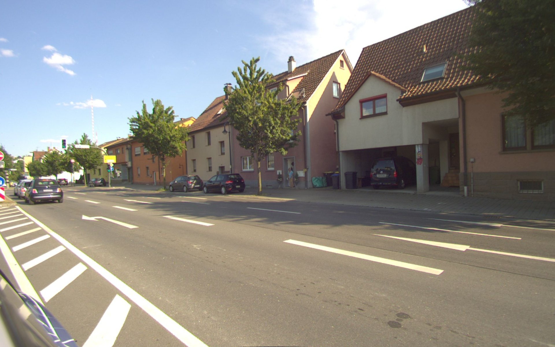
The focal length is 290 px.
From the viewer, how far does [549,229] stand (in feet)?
22.1

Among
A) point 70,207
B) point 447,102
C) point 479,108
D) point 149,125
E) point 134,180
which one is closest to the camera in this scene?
point 479,108

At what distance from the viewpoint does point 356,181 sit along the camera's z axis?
60.8 ft

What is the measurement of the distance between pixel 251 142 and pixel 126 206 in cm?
823

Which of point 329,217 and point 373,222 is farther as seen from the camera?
point 329,217

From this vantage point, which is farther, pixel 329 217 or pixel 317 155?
pixel 317 155

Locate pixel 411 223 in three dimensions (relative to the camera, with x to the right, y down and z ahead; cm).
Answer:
(385, 139, 805)

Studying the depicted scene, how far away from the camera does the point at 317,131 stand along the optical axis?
69.0 feet

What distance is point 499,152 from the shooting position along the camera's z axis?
12.2 meters

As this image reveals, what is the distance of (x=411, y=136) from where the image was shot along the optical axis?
14851mm

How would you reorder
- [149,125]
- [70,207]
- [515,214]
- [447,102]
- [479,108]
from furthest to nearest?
1. [149,125]
2. [70,207]
3. [447,102]
4. [479,108]
5. [515,214]

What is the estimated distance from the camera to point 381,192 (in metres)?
15.9

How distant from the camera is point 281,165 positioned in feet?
72.6

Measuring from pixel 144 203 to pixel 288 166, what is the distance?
1042cm

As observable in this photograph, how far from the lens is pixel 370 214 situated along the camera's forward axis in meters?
10.1

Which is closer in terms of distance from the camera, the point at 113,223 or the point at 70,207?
the point at 113,223

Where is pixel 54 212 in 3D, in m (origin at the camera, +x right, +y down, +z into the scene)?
(-9.94, 1.77, 13.13)

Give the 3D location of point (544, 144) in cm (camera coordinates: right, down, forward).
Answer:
(1057, -106, 1124)

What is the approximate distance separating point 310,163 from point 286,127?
347 centimetres

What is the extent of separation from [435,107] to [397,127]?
203 cm

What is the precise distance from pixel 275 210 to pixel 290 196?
5982 mm

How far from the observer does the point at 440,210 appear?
10356 mm

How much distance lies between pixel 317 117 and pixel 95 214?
49.4ft
